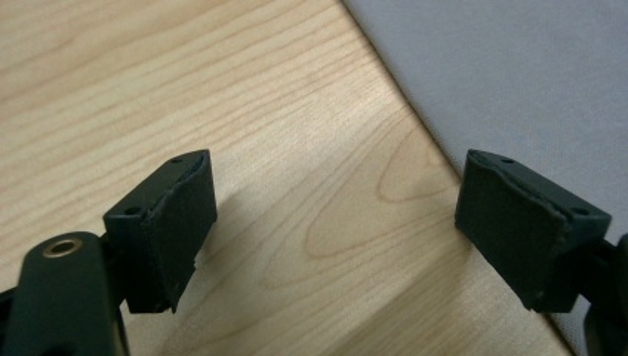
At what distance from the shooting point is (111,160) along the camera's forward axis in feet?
0.37

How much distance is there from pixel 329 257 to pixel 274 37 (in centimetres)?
9.5

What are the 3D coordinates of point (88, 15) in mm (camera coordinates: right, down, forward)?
(-100, -72, 141)

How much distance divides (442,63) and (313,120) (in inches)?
2.35

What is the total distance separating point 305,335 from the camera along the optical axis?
0.09 m

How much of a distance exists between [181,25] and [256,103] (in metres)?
0.05

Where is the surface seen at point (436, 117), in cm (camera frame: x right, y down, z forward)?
(4.6, -2.3, 12.0)

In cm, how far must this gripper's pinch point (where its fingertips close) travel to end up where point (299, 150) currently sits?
1.9

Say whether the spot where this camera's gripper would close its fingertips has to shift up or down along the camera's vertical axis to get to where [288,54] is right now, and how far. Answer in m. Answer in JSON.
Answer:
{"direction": "up", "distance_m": 0.054}

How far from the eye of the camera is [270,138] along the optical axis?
11.7cm

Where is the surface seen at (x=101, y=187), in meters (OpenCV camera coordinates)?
(-0.072, 0.003, 0.108)

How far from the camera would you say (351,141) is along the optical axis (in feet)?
0.38

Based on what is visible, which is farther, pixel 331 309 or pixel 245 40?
pixel 245 40

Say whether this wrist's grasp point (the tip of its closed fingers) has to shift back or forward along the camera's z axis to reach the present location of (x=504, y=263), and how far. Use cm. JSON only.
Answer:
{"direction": "back", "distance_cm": 3.7}

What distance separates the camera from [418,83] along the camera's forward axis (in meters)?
0.13

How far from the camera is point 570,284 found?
0.06 metres

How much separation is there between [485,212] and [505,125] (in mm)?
57

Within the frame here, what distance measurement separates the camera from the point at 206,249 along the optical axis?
100mm

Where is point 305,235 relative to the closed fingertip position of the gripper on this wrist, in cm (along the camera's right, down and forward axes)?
(-1.3, 1.6, -0.9)

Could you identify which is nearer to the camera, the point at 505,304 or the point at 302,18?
the point at 505,304

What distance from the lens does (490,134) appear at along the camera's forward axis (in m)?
0.12

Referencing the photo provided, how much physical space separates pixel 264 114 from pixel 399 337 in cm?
8.6

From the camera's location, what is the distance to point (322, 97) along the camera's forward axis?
12.5 cm

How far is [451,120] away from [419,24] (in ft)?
0.17

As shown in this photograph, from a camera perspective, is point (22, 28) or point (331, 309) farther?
point (22, 28)
